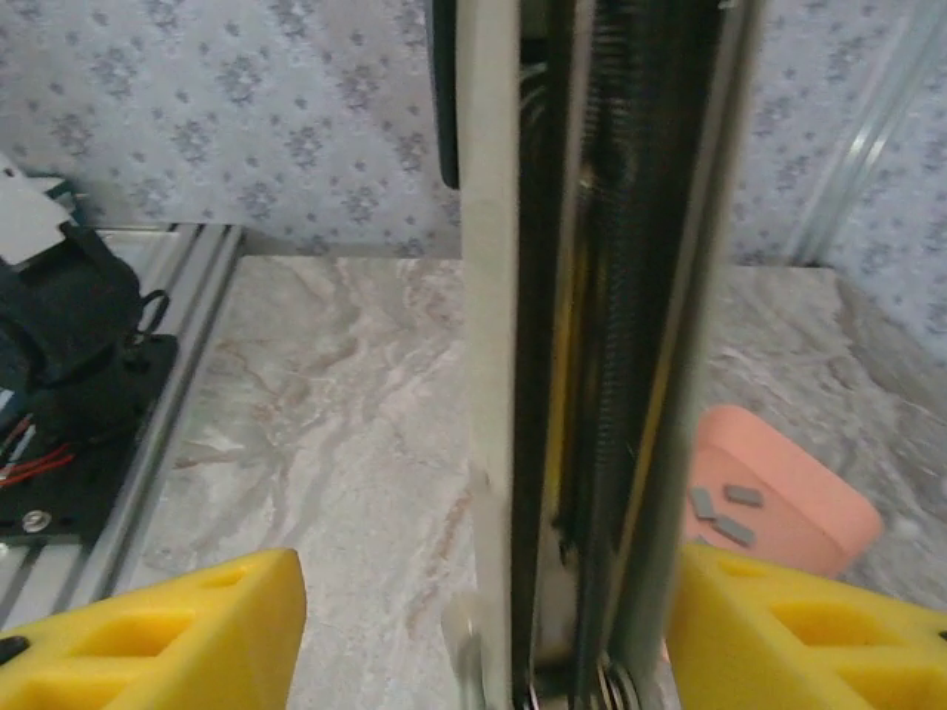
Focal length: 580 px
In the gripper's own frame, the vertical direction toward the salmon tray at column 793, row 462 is down.
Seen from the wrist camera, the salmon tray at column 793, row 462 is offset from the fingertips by 23.3cm right.
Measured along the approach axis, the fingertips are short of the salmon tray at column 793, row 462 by 27.6cm.
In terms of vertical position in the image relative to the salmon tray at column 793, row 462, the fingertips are further down.
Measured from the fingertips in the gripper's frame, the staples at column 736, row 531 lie 18.3cm right, 21.2cm down and 24.2cm forward.
